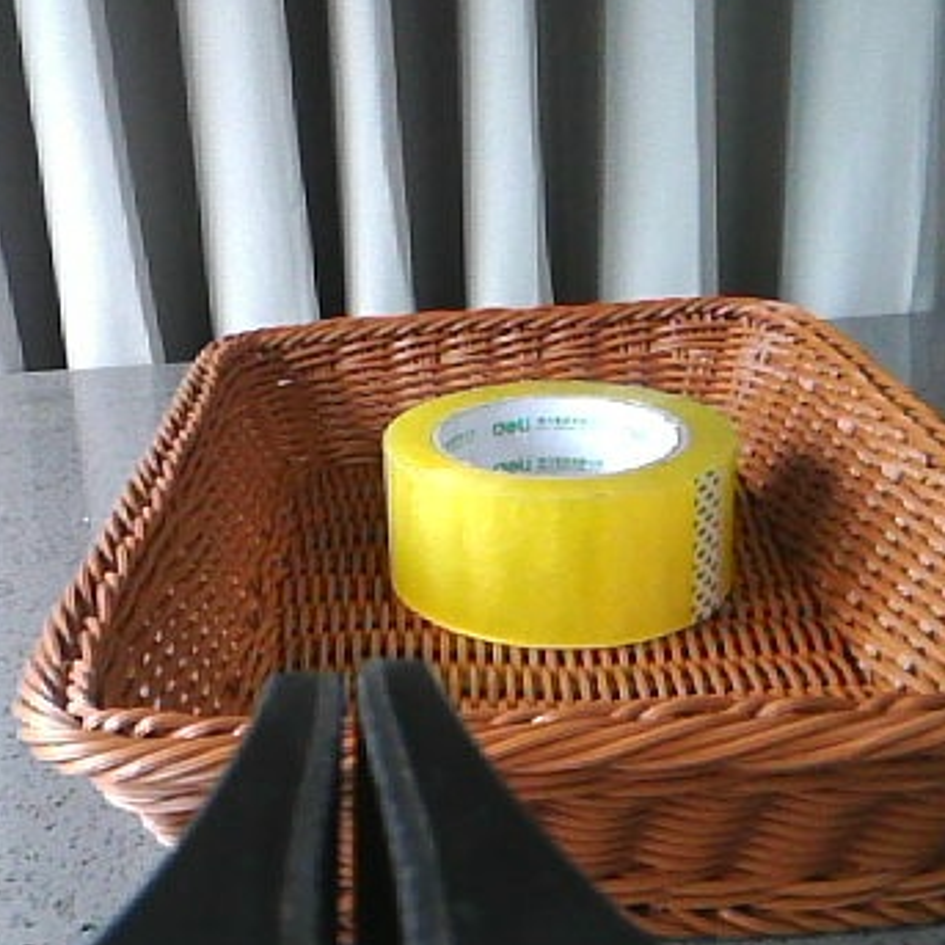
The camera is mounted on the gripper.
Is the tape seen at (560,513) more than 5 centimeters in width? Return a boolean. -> True
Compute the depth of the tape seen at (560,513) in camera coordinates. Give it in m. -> 0.385 meters
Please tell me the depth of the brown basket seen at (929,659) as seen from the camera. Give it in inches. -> 13.8 inches
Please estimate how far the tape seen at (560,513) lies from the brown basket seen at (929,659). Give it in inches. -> 4.0 inches
